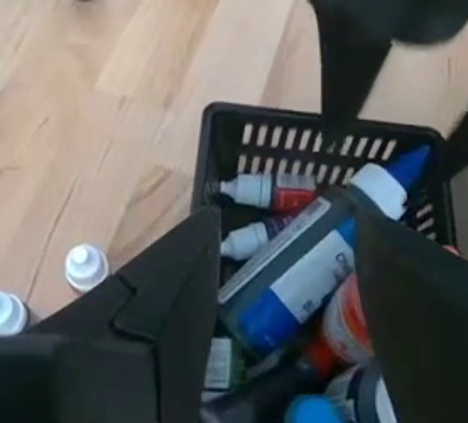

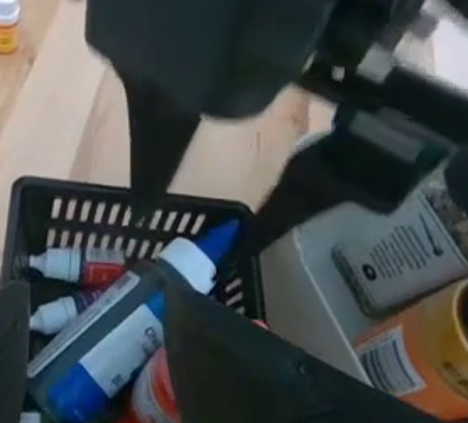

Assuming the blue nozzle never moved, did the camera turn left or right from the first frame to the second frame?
right
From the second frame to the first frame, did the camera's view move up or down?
down
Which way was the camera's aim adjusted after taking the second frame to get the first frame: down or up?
down
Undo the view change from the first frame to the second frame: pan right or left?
left
